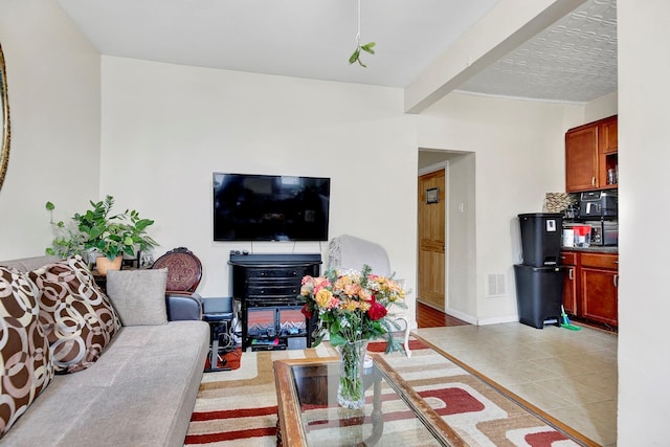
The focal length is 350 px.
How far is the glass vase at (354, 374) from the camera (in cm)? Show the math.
Edge pixels: (353, 342), (349, 409)
Physical size ≈ 27.9 cm
Apparent size = √((353 − 349)² + (409 − 342)²) = 67 px
Distance from the camera = focal length × physical size / apparent size = 350 × 27.9 / 67 = 145.7 cm
